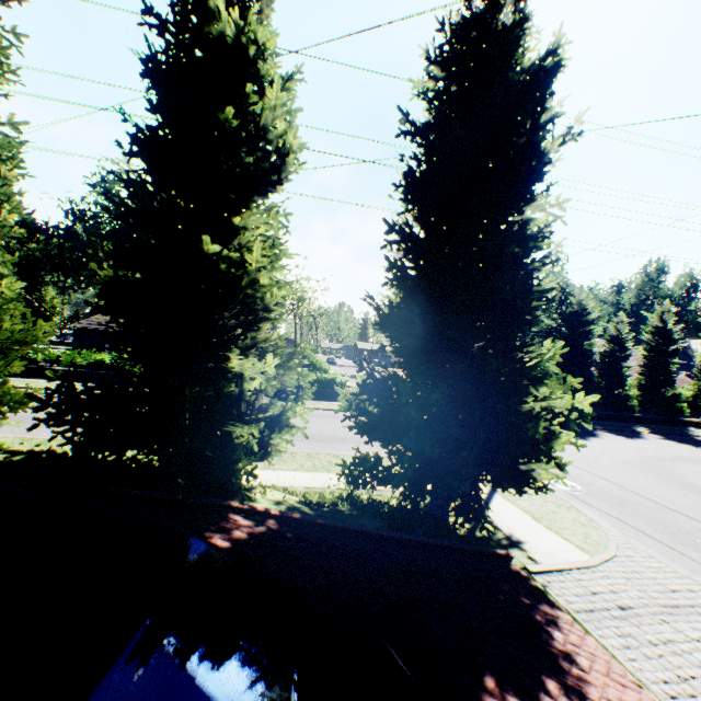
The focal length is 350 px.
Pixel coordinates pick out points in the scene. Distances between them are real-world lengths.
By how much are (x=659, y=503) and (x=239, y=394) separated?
1334 cm

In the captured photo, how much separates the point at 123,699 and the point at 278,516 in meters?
4.94

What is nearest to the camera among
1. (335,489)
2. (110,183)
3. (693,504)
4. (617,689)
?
(617,689)

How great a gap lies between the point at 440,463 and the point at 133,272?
693 centimetres

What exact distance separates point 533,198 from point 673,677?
807 centimetres

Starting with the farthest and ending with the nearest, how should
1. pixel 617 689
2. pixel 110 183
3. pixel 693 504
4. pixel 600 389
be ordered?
pixel 110 183
pixel 600 389
pixel 693 504
pixel 617 689

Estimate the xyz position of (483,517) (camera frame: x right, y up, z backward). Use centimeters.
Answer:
(239, -300, -629)

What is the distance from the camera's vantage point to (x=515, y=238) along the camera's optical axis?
666cm

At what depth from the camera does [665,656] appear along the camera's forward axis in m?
4.91

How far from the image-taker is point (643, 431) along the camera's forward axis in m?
25.4

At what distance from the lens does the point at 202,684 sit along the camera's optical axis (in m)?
1.73

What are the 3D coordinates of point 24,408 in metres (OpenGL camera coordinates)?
(-7.23, -1.28, -7.77)

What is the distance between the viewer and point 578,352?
29281 millimetres

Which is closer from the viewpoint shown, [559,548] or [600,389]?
[559,548]

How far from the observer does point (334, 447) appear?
13664 millimetres

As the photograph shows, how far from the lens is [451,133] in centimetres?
659

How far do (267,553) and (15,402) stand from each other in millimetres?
6980

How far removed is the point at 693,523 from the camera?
32.1 feet

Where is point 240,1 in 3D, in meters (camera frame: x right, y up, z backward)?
(-2.23, 7.06, -7.09)

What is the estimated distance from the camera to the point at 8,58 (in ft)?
23.9

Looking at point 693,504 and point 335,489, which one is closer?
point 335,489

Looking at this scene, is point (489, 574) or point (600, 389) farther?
point (600, 389)

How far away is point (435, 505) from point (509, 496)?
11.4 ft
